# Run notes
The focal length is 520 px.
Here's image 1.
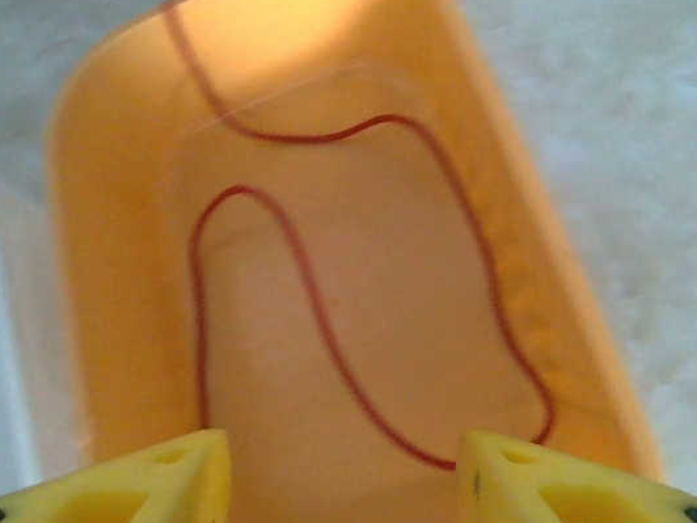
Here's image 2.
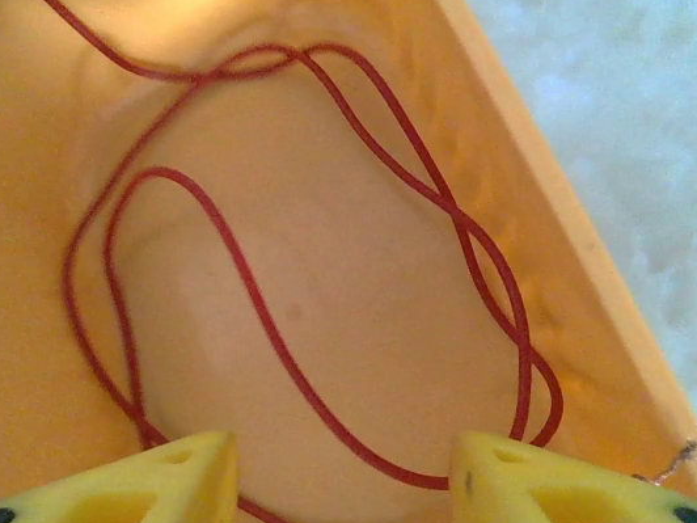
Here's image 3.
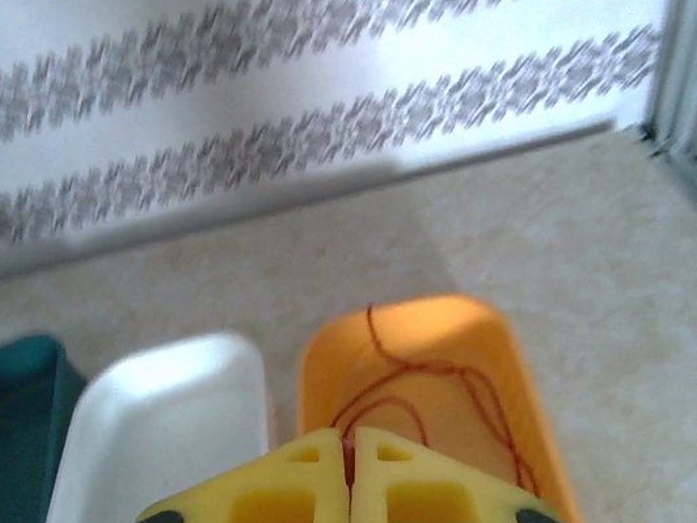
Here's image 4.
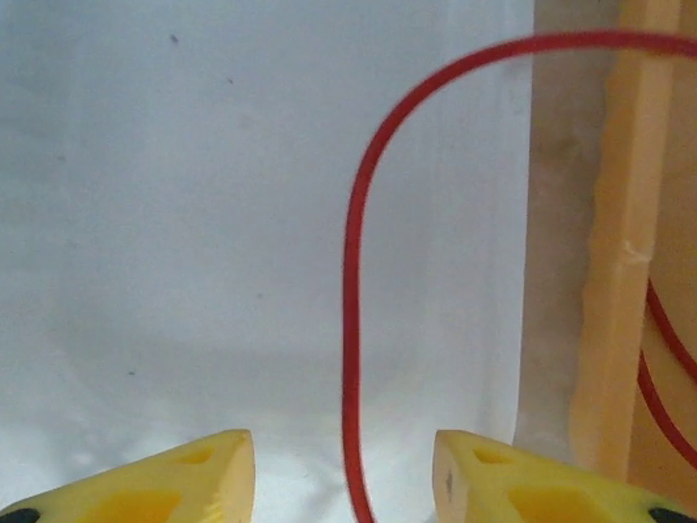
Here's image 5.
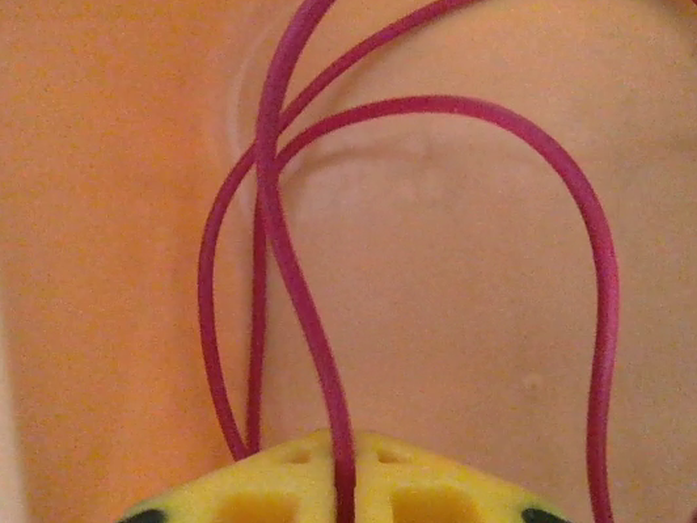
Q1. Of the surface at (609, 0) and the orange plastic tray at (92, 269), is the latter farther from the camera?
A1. No

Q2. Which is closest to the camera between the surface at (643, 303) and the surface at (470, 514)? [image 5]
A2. Closer: the surface at (470, 514)

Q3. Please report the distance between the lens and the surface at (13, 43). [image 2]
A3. It's 16.8 centimeters away.

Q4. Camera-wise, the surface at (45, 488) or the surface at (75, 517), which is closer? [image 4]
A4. The surface at (75, 517) is nearer.

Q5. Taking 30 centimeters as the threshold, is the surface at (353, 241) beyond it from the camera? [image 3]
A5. Yes

